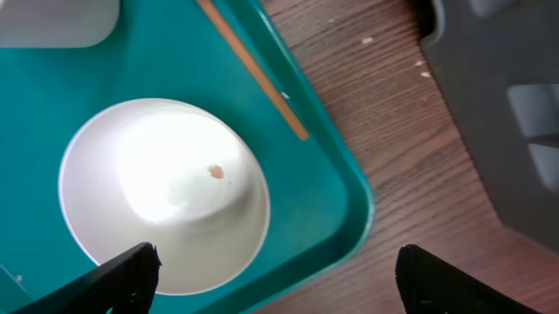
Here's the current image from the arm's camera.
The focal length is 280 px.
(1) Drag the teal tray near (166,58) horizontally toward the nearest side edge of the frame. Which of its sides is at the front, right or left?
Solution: Left.
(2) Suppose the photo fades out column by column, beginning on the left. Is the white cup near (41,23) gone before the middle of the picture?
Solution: Yes.
